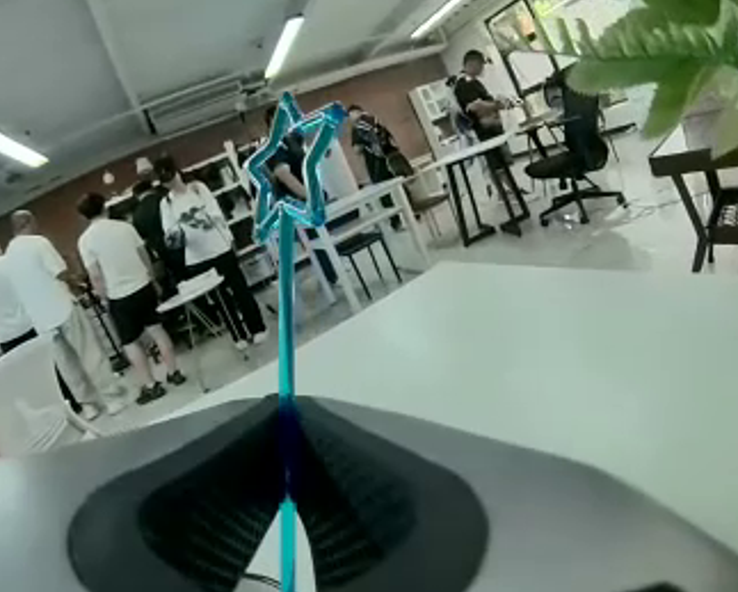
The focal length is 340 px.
Operator: Please report the distance between the lens and the spot at pixel <158, 46>. (in meters)
Robot: 2.50
Operator: Of the two, the spot at pixel <547, 314> and the spot at pixel <3, 156>, which is closest to the camera?
Robot: spot at pixel <547, 314>
Operator: What depth does the camera see the spot at pixel <387, 321> at (meters)?
Robot: 0.53
Operator: Distance of the spot at pixel <135, 339> from the lens (meters)?
Robot: 2.55
Operator: Does the spot at pixel <39, 85> lie beyond 1 meter of the camera? Return a boolean.
Robot: true
Operator: Would you say the spot at pixel <193, 195> sits under 4 meters away from the camera? Return a boolean.
Robot: true
